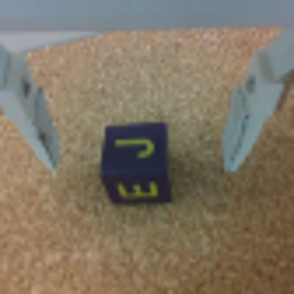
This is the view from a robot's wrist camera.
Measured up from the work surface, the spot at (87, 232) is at 0.000 meters.
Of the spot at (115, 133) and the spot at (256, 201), the spot at (256, 201) is lower.
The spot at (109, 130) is 0.034 meters above the work surface.
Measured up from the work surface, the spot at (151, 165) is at 0.034 meters.
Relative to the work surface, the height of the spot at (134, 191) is 0.016 meters.
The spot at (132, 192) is 0.015 meters above the work surface.
